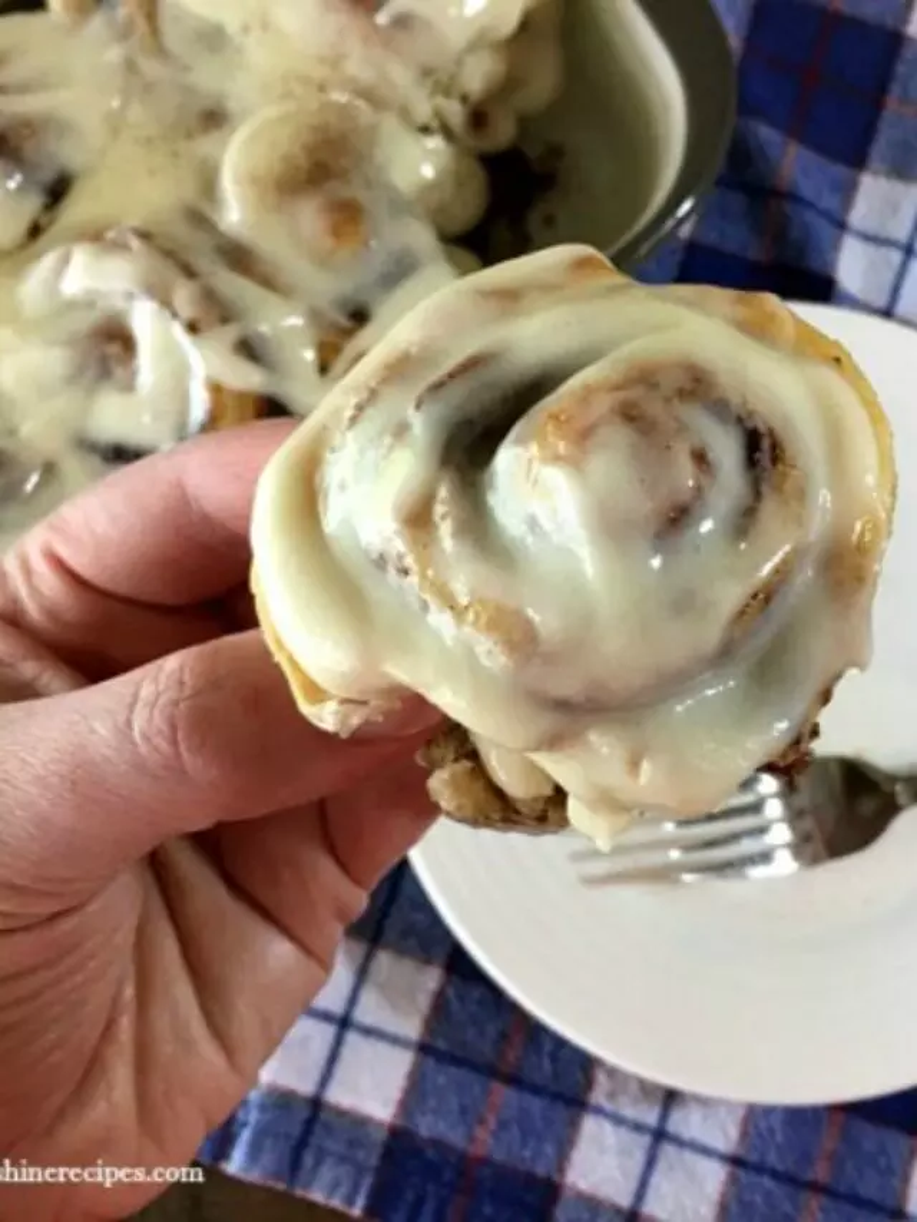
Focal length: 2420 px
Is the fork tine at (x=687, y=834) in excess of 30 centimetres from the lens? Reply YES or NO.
YES.
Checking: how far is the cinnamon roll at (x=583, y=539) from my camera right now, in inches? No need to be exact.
Depth: 10 inches.
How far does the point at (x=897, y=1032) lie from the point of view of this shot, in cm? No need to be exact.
About 41 centimetres.
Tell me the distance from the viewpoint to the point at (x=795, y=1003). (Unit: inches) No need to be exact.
16 inches.
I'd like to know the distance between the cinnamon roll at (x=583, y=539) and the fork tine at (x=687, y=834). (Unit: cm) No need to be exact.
Roughly 16 centimetres.
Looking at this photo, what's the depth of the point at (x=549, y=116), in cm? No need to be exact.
I'd estimate 39 centimetres.
